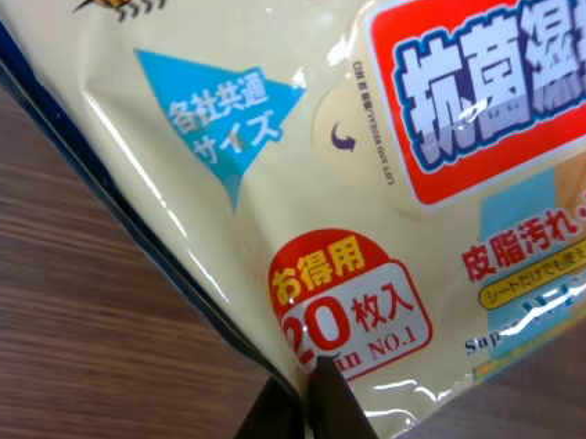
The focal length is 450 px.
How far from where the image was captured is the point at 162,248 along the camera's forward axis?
128 millimetres

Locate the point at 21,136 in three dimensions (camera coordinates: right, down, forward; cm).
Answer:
(-7.0, -2.2, 11.7)

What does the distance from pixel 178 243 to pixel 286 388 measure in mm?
62

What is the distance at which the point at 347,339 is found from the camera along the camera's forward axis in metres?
0.147

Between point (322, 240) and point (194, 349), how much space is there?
5.2 centimetres

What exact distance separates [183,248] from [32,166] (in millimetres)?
45

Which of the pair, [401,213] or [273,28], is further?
[401,213]

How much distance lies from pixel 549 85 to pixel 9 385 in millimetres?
192

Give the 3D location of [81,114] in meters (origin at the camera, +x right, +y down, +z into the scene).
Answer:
(-0.055, -0.027, 0.117)

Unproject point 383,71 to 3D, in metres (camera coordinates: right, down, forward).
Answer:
(0.027, -0.045, 0.133)

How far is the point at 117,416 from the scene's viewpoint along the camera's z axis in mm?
141

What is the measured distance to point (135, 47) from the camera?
0.382 feet

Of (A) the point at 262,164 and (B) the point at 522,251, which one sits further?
(B) the point at 522,251

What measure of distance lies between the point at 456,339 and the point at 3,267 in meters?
0.146

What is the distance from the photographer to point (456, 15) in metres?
0.135

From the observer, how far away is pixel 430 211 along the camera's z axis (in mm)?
148

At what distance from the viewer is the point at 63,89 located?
115 mm

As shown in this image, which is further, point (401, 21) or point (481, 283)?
point (481, 283)

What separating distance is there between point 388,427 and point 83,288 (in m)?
0.114

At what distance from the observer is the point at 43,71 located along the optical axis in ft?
0.374

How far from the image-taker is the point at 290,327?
0.139 m
